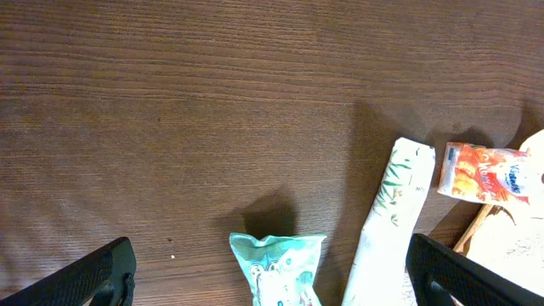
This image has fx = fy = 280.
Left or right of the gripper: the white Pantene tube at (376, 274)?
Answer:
Right
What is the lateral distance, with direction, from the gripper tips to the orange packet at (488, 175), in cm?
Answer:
Right: 20.1 cm
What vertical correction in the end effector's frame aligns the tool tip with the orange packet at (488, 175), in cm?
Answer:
Down: 5.8 cm
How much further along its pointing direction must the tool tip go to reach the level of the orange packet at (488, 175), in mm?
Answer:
149 mm
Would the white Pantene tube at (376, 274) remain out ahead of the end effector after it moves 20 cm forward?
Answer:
No
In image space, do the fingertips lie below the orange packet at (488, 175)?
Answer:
Yes
